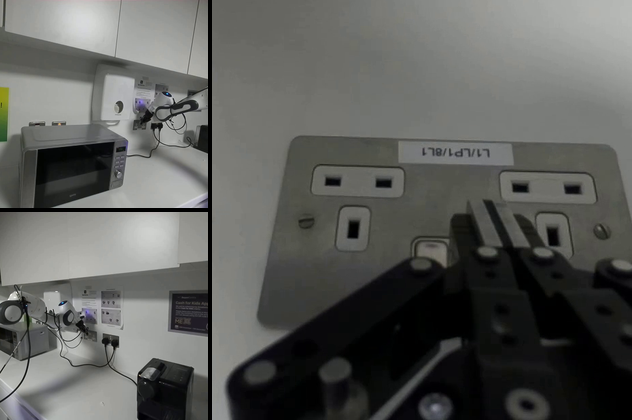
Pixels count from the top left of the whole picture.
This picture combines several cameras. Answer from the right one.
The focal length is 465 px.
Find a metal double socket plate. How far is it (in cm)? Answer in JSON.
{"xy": [322, 270], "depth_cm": 18.3}
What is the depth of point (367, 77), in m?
0.23
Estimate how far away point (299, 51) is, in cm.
24.3
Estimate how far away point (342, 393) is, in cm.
8.5
